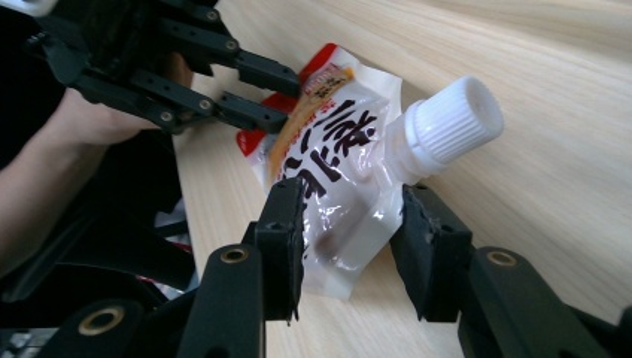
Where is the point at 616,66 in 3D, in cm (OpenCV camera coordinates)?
(9.8, -3.6, 10.5)

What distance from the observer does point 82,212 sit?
13.74 inches

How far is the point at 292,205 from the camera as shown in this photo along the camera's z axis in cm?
8.3

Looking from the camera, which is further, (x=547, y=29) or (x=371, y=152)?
(x=547, y=29)

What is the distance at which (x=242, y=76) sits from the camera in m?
0.203

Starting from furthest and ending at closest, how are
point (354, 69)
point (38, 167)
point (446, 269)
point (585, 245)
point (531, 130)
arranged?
point (38, 167)
point (354, 69)
point (531, 130)
point (585, 245)
point (446, 269)

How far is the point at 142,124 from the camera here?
233 mm

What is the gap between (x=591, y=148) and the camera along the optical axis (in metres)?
0.101

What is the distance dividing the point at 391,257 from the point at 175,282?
0.472m

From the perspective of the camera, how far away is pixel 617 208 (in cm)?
9.2

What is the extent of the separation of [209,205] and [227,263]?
0.621 feet

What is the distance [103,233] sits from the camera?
42.3 cm

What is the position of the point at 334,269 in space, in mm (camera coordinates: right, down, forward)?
(6, 29, 105)

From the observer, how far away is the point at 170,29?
199 millimetres

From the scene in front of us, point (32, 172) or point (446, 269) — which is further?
point (32, 172)

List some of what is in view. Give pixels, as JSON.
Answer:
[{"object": "white screw cap", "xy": [453, 129]}]

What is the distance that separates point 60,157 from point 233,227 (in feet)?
0.639

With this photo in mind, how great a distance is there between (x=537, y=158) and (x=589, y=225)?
0.026 metres
